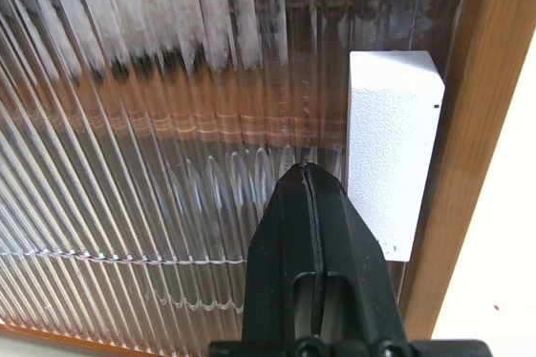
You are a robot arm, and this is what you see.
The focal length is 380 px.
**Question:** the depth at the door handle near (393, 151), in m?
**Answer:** around 0.084 meters

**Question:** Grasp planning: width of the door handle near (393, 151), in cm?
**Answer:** around 1.9 centimeters

